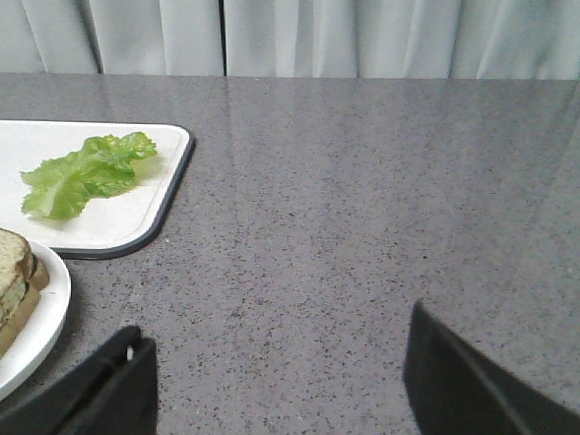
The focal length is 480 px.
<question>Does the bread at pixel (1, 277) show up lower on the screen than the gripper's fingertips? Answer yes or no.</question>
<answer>No.</answer>
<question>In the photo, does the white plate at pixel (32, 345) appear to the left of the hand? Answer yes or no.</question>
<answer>Yes</answer>
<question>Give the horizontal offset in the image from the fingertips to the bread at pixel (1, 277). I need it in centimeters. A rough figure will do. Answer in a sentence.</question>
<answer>The lateral move that lines the hand up with the bread at pixel (1, 277) is 19 cm to the left.</answer>
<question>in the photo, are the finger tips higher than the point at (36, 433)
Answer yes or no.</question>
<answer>Yes.</answer>
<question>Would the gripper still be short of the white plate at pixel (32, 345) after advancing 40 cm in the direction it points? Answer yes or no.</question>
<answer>No</answer>
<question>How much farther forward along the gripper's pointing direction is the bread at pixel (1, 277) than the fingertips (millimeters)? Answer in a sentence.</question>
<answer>The axial distance from the jaws to the bread at pixel (1, 277) is 209 mm.</answer>
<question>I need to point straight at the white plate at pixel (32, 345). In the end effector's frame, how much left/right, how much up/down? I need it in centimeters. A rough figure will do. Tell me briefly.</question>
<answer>You'd move 16 cm to the left and 12 cm down.</answer>
